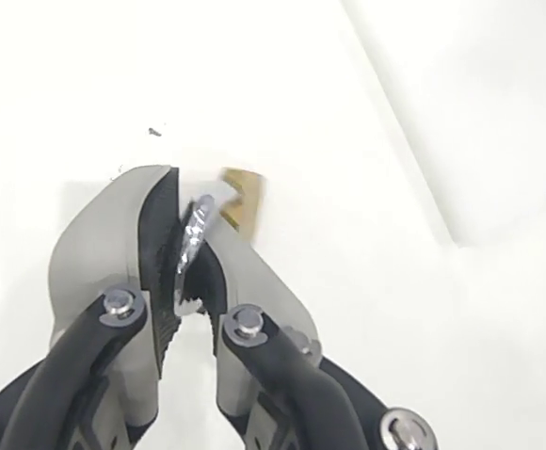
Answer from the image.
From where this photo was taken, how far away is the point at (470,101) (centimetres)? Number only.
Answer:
18.9
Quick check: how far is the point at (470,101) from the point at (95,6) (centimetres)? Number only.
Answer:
14.8
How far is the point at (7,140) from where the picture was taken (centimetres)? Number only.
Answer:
14.4
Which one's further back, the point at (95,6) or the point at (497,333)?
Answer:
point at (497,333)
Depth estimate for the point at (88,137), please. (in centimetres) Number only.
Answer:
15.1
